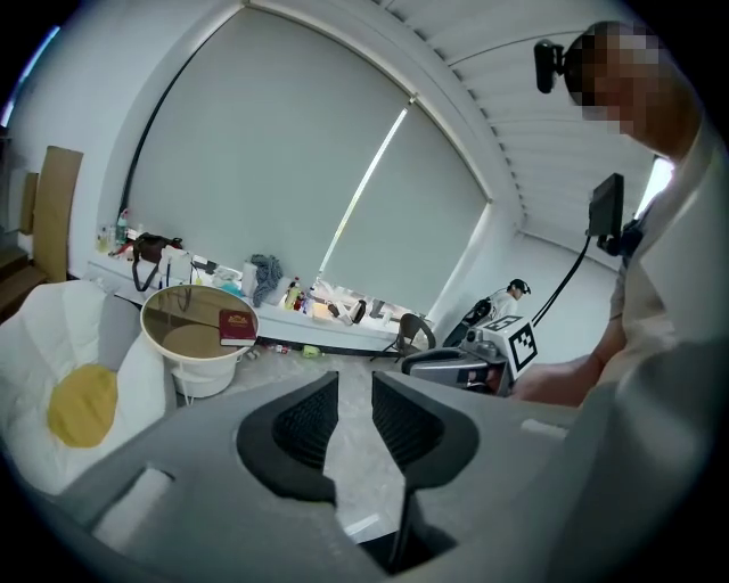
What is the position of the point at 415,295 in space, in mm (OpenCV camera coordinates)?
(669, 82, 2211)

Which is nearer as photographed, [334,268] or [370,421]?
[370,421]

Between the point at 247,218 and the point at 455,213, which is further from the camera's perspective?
the point at 455,213

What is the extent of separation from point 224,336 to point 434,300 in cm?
248.3

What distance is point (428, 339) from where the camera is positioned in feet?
6.24

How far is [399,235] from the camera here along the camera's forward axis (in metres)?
1.71

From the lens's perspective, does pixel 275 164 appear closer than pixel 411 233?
Yes

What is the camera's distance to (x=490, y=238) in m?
2.23

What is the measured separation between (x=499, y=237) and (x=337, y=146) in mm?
2774

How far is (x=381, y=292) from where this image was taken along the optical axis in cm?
191.5

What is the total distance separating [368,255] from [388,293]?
55.1 centimetres

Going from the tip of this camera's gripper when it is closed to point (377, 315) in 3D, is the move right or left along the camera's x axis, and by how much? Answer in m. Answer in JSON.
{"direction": "right", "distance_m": 0.150}

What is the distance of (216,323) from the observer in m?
1.04

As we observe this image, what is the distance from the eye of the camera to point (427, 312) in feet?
8.22

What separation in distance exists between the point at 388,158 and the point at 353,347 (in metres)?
1.92

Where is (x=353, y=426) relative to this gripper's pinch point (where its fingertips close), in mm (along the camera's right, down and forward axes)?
(-86, 935, 930)

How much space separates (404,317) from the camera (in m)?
1.86

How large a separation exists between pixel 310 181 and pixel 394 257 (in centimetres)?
109.9

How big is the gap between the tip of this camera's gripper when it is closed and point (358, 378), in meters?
1.67

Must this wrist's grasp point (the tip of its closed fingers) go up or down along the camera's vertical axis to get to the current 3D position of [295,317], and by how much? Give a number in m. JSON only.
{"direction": "down", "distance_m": 0.179}

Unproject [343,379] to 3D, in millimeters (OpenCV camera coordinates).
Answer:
(-194, 832, 1460)

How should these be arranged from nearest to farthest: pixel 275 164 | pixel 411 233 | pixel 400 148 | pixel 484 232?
pixel 275 164 < pixel 400 148 < pixel 411 233 < pixel 484 232

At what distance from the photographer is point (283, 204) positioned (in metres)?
1.16

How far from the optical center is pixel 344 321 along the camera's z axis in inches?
63.78

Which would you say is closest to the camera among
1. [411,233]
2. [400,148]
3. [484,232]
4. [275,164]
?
[275,164]

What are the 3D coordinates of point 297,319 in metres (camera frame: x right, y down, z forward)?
(-0.562, 0.255, 1.381)

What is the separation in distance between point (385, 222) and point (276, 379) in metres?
1.65
